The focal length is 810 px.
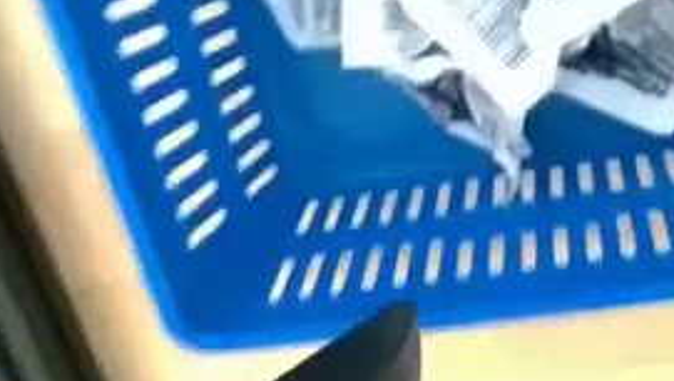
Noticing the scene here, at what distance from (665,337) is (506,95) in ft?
0.34

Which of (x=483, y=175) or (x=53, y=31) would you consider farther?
(x=483, y=175)

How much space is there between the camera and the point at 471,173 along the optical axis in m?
0.20

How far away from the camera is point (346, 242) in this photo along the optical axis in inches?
7.41

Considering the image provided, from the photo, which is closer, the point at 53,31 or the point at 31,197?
the point at 53,31

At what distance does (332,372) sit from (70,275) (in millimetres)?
176

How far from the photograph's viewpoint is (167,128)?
172mm

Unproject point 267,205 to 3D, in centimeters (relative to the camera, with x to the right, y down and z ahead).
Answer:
(-1.5, 0.4, 19.9)

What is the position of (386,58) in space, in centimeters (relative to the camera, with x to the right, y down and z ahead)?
(1.0, -2.5, 15.6)

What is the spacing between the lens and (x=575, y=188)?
7.14 inches

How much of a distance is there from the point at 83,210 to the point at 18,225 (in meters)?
0.02

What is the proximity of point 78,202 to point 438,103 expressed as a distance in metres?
0.10

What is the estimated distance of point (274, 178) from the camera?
0.20 meters

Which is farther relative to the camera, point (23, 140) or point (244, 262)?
point (23, 140)

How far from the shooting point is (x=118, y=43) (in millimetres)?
160

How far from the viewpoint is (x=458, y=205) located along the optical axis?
189mm

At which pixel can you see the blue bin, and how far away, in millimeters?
[200, 270], 176 millimeters

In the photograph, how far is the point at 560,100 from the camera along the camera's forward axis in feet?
0.61
